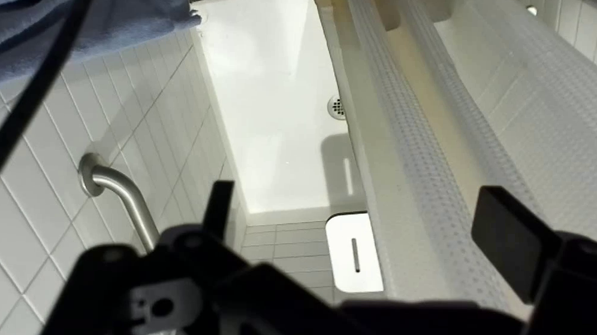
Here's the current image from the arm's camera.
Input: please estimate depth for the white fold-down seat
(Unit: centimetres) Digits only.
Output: 139.0
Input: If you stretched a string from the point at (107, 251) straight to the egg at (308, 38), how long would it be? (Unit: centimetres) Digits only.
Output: Not in the image
